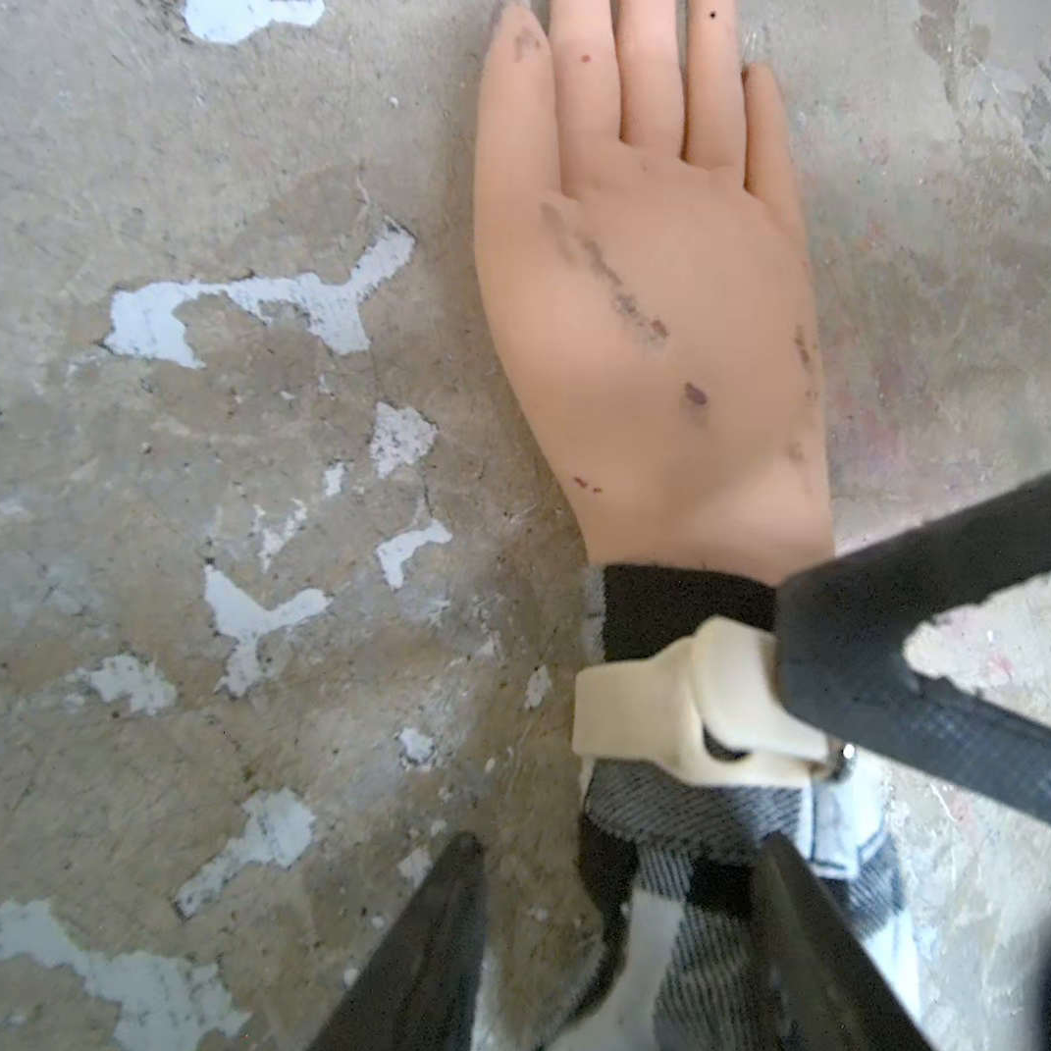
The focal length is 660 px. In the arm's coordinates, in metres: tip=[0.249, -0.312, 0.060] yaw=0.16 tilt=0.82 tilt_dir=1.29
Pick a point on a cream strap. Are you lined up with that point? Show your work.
Cream strap: pixel (648, 709)
Going straight down, the gripper lands at: (588, 852)
Error right in the image ≈ 0.005 m
Error up in the image ≈ 0.021 m
Image right, in the arm's axes = (cos(yaw), sin(yaw)) = (cos(0.16), sin(0.16)) = (0.987, 0.159)
Image up, in the arm's axes = (-sin(yaw), cos(yaw)) = (-0.159, 0.987)
Move = error right × image right + error up × image up = 0.005 × (0.987, 0.159) + 0.021 × (-0.159, 0.987) = (0.002, 0.022) m
Target = tip + move = (0.249, -0.312) + (0.002, 0.022) = (0.251, -0.290) m
Length of the move = √(0.002² + 0.022²) = 0.022 m
Lined up (within 0.02 m)? 0.022 ≥ 0.02, so no
